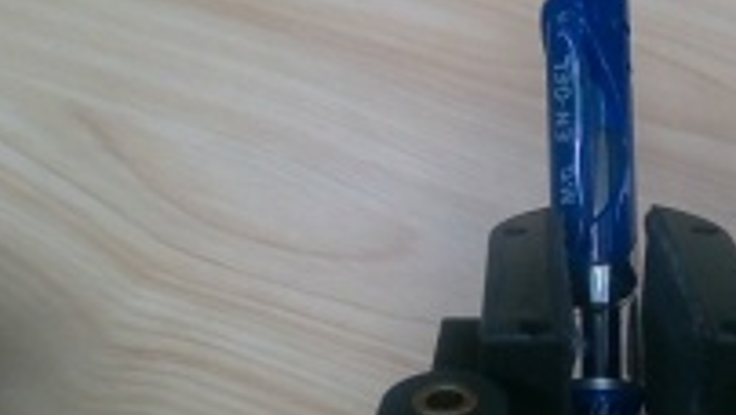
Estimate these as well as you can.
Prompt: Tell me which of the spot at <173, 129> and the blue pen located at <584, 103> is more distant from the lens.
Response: The spot at <173, 129>.

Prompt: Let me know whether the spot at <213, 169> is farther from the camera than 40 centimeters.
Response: No.

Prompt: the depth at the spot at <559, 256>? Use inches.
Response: 3.6 inches.

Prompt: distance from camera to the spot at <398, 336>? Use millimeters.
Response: 167 millimeters.

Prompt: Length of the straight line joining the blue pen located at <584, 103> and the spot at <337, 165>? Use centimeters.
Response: 9.2 centimeters.

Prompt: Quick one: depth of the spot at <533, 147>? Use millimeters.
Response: 180 millimeters.

